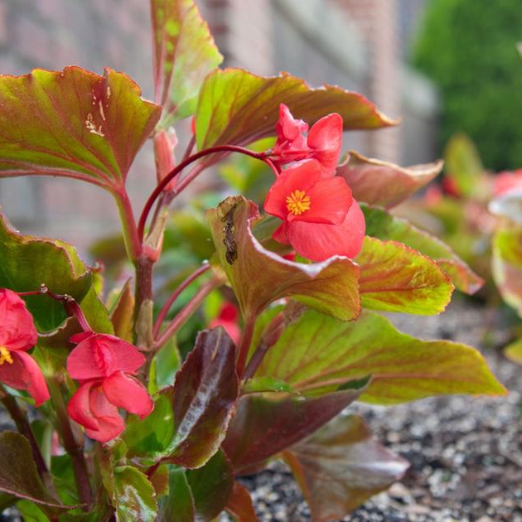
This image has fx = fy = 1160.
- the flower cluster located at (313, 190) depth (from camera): 36.2 centimetres
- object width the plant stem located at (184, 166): 0.3 centimetres
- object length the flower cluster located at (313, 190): 5.0 centimetres
